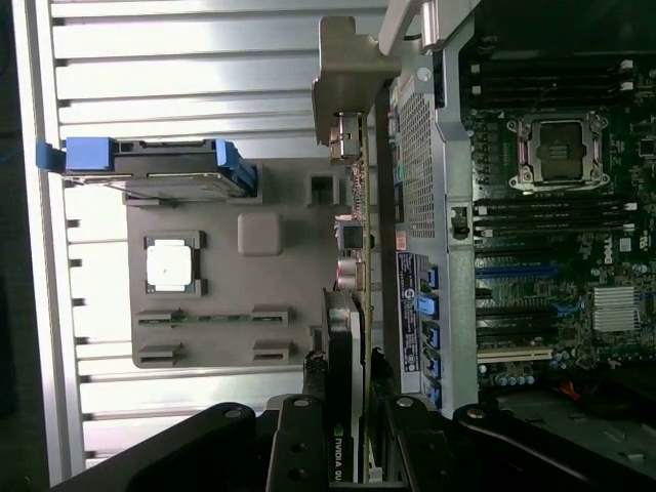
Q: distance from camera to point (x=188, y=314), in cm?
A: 40.7 centimeters
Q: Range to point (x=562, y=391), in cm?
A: 37.3 centimeters
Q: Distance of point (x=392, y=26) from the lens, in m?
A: 0.299 meters
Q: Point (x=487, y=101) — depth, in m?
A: 0.390 meters
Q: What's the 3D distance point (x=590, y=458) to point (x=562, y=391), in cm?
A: 34.8 centimeters
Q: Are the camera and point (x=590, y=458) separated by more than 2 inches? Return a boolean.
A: True
